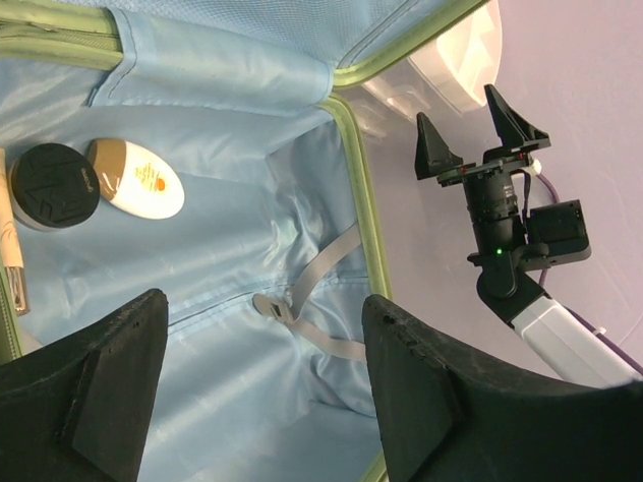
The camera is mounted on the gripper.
[request] gripper aperture needed for the round black cap near (x=53, y=177)?
[reply] about 6.2 centimeters
[request] Compute the depth of the round black cap near (x=53, y=177) in camera coordinates.
[reply] about 32.0 centimeters
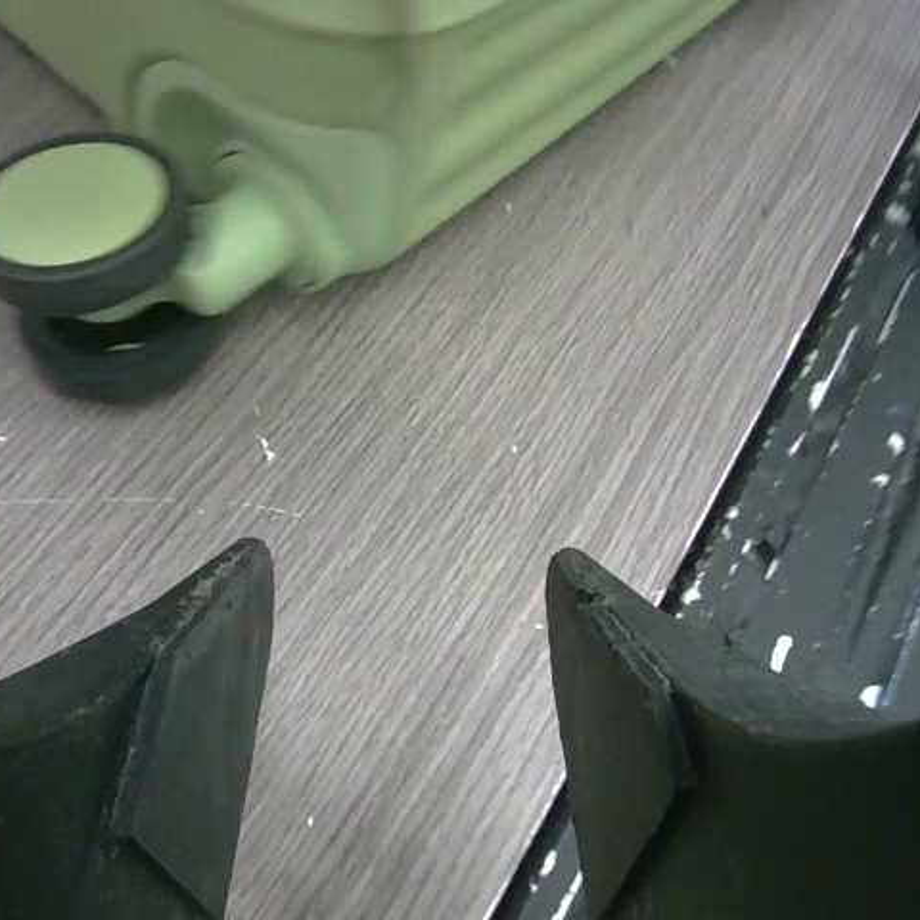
[request] gripper aperture needed for the corner wheel near (x=73, y=230)?
[reply] about 4.4 centimeters
[request] Compute the depth of the luggage in camera coordinates.
[reply] about 18.3 centimeters
